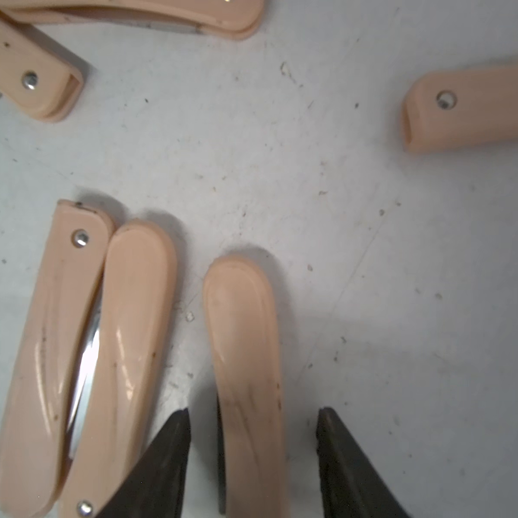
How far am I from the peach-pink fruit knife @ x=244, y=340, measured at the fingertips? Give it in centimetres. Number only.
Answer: 2.9
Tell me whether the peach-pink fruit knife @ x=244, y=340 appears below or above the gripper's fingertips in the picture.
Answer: above
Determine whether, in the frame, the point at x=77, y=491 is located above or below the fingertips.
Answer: below
